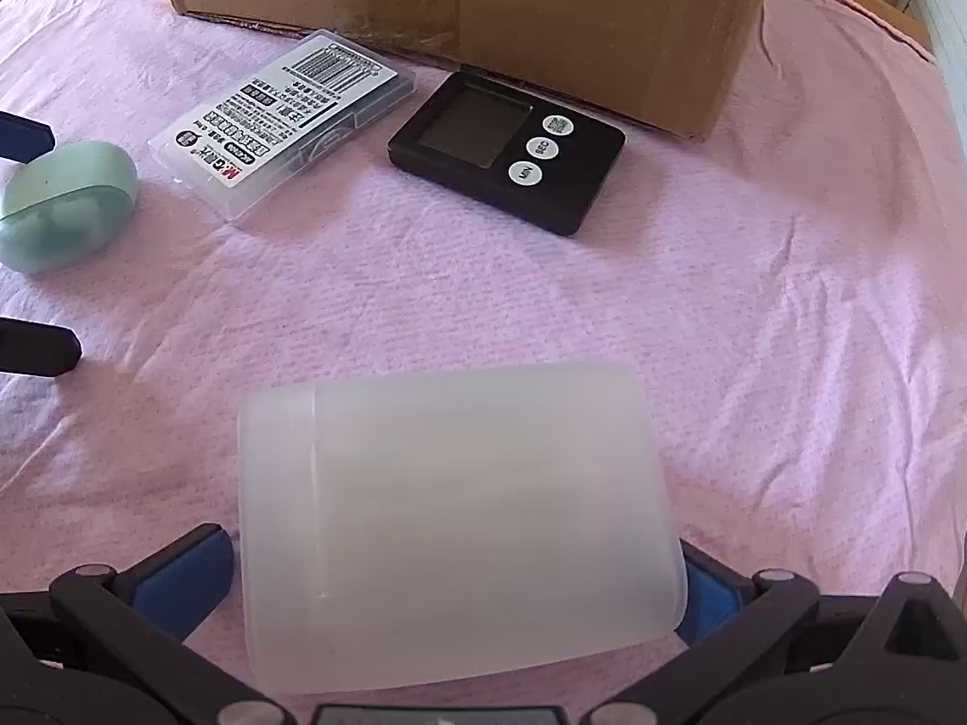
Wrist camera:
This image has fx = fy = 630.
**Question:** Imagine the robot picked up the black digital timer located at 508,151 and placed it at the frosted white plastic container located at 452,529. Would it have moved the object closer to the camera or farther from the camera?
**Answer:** Closer.

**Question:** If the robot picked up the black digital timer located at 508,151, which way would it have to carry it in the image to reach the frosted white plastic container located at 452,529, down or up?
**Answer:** Down.

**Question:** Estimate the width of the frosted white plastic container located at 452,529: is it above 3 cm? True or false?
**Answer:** True.

